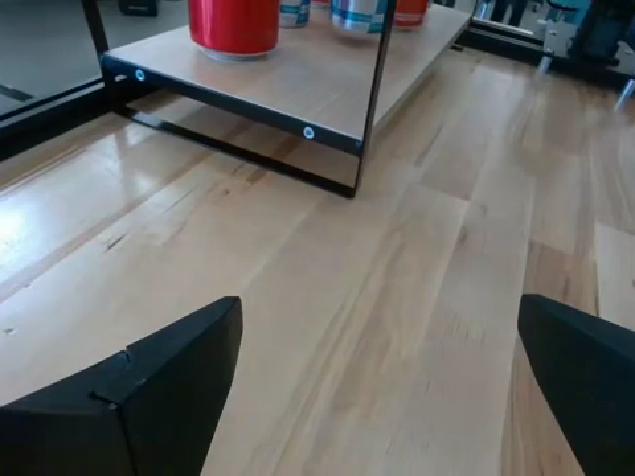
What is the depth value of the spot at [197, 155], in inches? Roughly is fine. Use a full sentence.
The distance between the lens and the spot at [197, 155] is 12 inches.
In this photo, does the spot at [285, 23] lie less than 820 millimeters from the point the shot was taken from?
Yes
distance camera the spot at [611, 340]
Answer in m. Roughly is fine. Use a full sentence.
From the lens, the spot at [611, 340] is about 0.07 meters away.
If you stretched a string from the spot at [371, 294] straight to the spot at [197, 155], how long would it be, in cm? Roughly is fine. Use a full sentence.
The spot at [197, 155] lies at a distance from the spot at [371, 294] of about 16 centimeters.
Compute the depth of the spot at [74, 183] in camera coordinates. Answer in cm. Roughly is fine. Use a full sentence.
From the lens, the spot at [74, 183] is about 27 centimeters away.
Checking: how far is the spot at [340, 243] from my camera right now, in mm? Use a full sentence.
The distance from the camera to the spot at [340, 243] is 252 millimeters.
